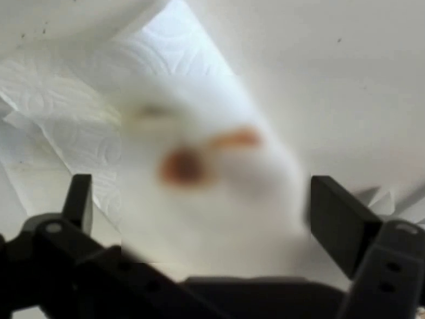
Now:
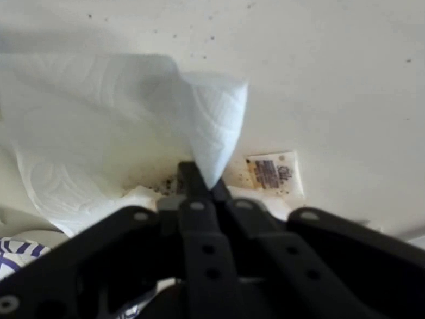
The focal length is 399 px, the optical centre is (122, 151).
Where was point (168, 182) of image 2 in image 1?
moved
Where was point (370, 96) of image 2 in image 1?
[317, 78]
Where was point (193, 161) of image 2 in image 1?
moved
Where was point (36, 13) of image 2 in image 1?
[32, 87]
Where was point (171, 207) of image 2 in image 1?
on the gripper
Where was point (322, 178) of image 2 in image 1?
[312, 157]
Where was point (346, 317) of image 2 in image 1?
on the gripper
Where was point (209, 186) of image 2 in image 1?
on the gripper
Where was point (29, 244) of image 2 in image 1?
hidden
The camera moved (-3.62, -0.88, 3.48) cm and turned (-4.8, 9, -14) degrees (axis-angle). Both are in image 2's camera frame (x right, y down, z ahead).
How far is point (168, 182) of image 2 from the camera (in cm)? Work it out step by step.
Match in image 1: it moved, so can't triangulate
Depth by eye ≈ 18.9 cm
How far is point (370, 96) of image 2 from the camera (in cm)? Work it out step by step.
Match in image 1: (317, 78)
Lens distortion: small
Without the rotation = (317, 78) rotated by (4.8, -9, 14) degrees = (262, 89)
Shift in x = 262 - 370 = -108 px
Pixels from centre = 262 - 122 = 140 px
Depth = (focal length · move right - pixels from centre · move ahead) / shift = (399 · (-3.62) - 140 · 3.48) / (-108) = (-1444.38 - 487.2) / (-108) = -1931.58 / (-108) = 17.9 cm
